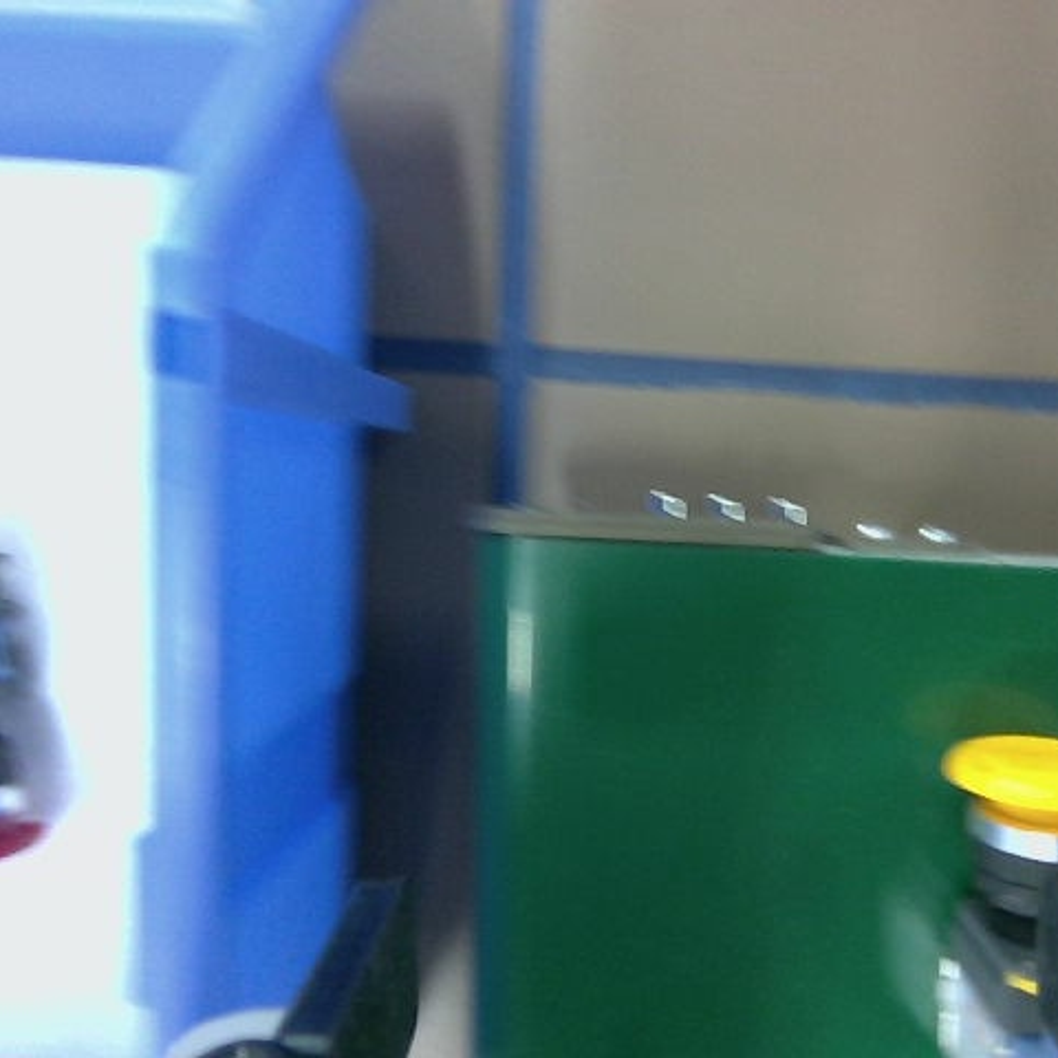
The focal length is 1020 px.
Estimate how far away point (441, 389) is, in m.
0.299
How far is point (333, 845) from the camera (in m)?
0.272
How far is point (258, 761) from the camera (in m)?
0.201
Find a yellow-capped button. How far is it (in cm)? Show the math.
Pixel: (1037, 783)
Edges: (1037, 830), (1052, 738)
Size in pixels = √((1052 - 1037)² + (830 - 738)²) = 93 px
True size ≈ 2.1 cm
Depth = focal length × true size / size in pixels = 1020 × 2.1 / 93 = 23.0 cm
